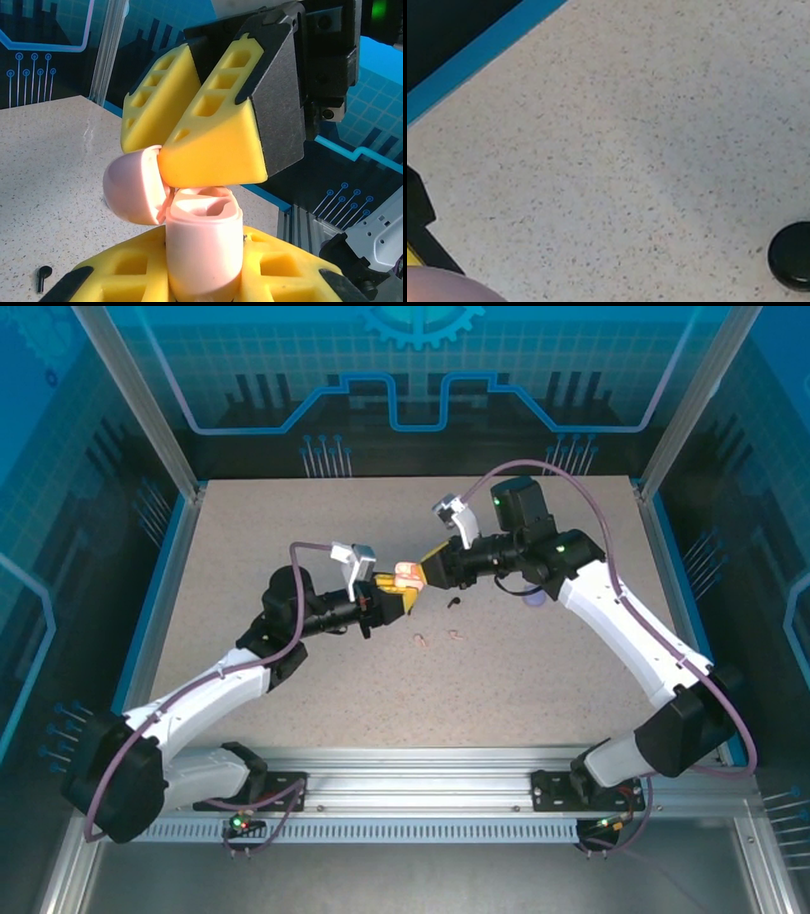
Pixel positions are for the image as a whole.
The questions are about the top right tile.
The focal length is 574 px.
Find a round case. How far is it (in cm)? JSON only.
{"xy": [808, 256], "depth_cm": 37.0}
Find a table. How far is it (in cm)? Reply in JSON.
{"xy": [707, 79], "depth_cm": 50.7}
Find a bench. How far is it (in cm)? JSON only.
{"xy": [750, 79], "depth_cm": 48.5}
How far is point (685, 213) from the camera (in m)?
0.450
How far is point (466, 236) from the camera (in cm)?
54.5
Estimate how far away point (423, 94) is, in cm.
71.7
